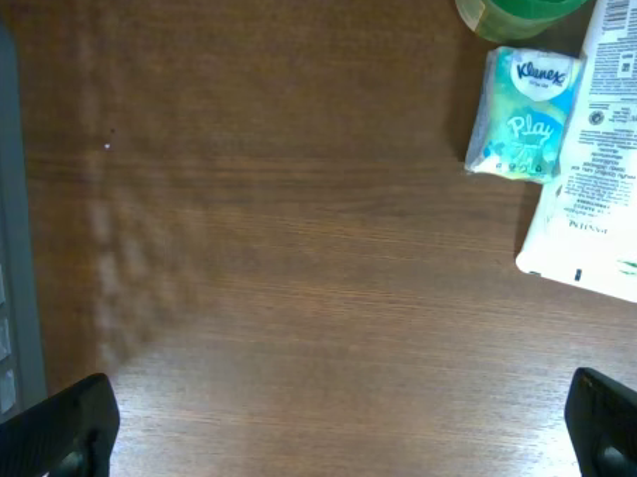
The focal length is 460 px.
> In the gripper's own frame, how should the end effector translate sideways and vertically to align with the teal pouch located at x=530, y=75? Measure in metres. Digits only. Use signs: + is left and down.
(-0.106, -0.040)
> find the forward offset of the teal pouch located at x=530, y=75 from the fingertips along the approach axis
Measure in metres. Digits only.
0.204
